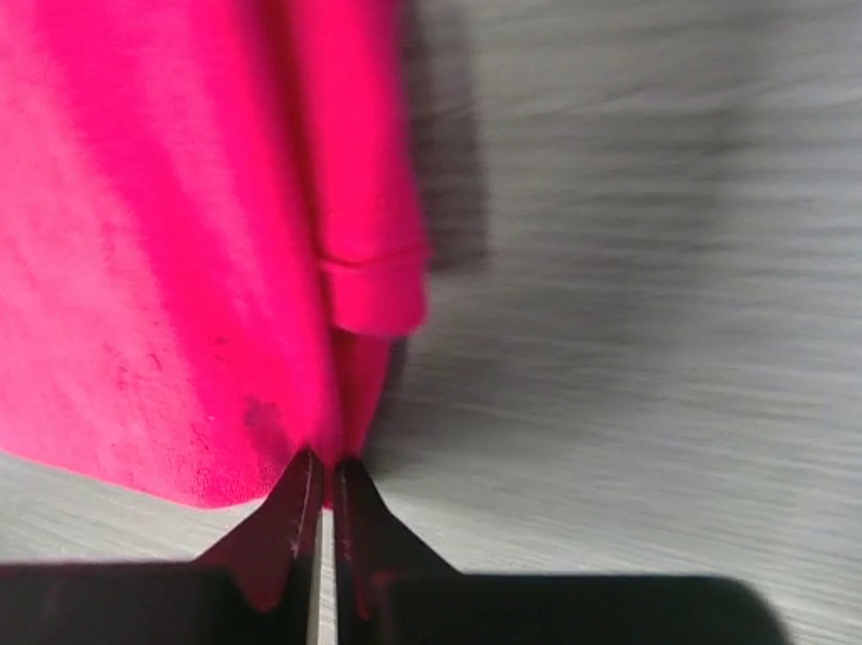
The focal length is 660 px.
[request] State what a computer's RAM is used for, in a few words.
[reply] Temporarily storing data in use
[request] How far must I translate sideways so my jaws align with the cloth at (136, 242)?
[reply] Probably 1.5 inches to the left.
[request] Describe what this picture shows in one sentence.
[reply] A dark gripper holds the edge of a bright pink piece of fabric with some dark stains, above a grey, streaked surface.
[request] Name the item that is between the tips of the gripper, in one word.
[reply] Cloth
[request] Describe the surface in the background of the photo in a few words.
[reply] Grey, wood-grained surface
